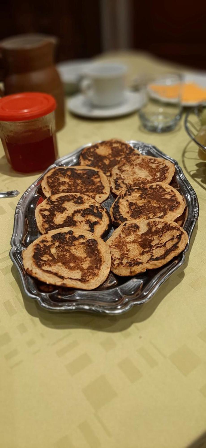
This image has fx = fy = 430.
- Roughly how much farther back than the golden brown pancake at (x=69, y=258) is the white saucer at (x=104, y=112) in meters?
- About 0.401 m.
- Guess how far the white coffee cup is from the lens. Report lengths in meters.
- Roughly 0.870 m.
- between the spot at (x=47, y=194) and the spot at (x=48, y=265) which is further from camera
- The more distant is the spot at (x=47, y=194).
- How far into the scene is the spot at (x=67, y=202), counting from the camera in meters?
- I'd say 0.555 m.
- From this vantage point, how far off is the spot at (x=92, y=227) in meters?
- About 0.524 m from the camera.
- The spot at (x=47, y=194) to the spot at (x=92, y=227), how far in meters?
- Estimated: 0.094 m.
